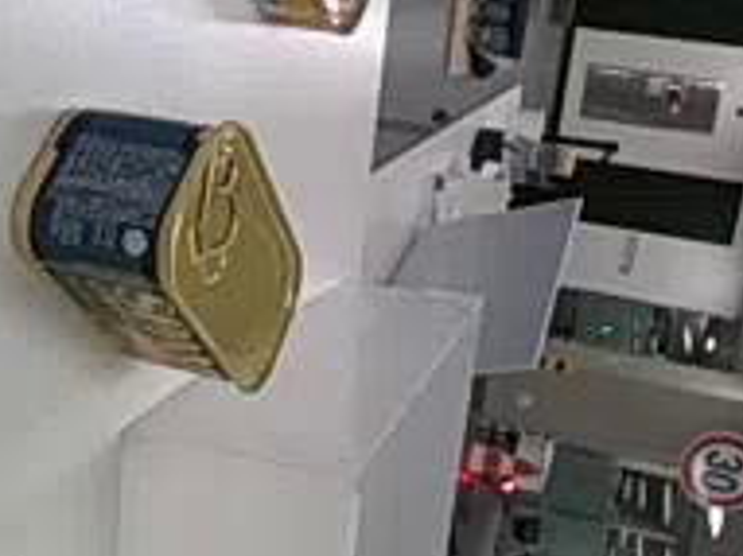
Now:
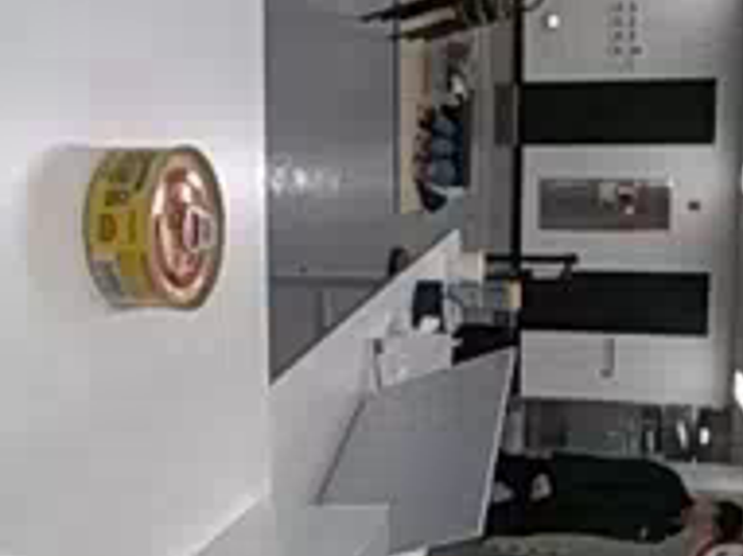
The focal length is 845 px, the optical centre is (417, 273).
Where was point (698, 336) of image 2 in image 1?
[722, 244]
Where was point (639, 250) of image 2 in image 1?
[678, 150]
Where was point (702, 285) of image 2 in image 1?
[735, 194]
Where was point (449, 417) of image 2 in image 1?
[507, 257]
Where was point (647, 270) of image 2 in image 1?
[682, 172]
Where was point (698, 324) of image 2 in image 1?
[724, 233]
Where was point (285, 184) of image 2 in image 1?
hidden
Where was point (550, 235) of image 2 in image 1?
[589, 123]
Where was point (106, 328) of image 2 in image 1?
[251, 40]
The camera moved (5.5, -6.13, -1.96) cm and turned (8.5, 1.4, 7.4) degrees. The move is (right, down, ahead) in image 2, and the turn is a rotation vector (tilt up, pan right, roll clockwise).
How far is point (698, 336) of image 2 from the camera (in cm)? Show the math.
Match in image 1: (722, 244)
Lens distortion: small
With the camera's turn undone = (722, 244) rotated by (-8.5, -1.4, -7.4) degrees = (701, 331)
Shift in y = 331 - 336 = -5 px, too small to triangulate
Depth by eye ≈ 1058.4 cm
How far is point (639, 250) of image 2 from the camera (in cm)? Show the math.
Match in image 1: (678, 150)
Lens distortion: small
With the camera's turn undone = (678, 150) rotated by (-8.5, -1.4, -7.4) degrees = (643, 246)
Shift in x = 643 - 639 = 4 px, too small to triangulate
Depth by eye ≈ 1066.8 cm
